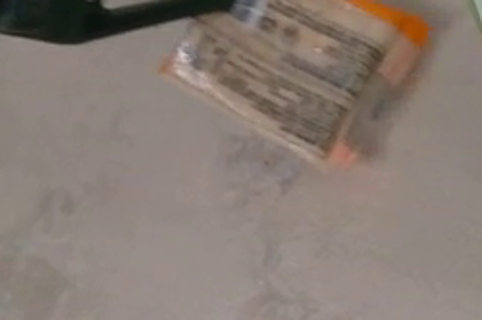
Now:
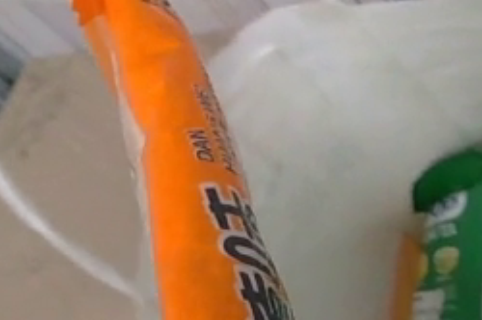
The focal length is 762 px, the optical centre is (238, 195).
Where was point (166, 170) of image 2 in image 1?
moved
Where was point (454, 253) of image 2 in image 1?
out of view
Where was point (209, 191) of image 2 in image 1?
moved
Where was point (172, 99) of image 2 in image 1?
moved
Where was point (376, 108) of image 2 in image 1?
out of view
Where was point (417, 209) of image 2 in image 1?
out of view
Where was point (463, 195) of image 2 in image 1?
out of view
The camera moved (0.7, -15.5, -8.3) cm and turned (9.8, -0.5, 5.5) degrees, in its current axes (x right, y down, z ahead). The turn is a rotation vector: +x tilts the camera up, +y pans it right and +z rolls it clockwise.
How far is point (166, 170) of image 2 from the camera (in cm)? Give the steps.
Same point in image 1: it moved, so can't triangulate
Depth by eye: about 9.3 cm
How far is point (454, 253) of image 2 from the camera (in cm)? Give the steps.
Same point in image 1: out of view, so can't triangulate
Depth by eye: about 29.7 cm
